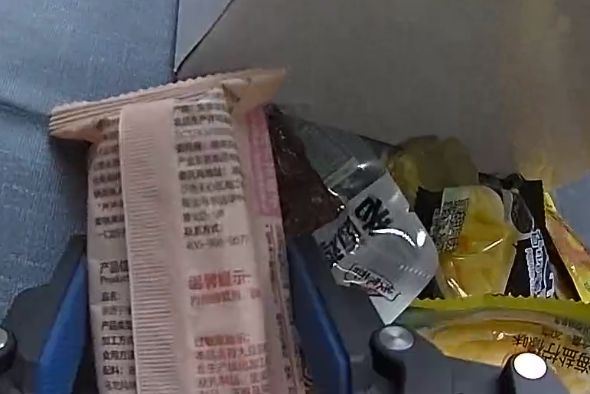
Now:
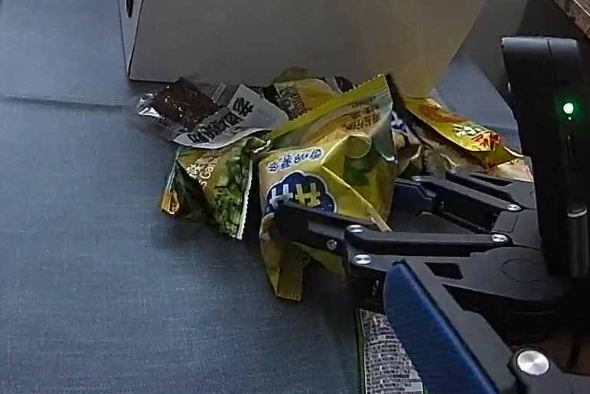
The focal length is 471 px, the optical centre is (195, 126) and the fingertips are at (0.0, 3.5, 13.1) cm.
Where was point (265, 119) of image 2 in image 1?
[404, 253]
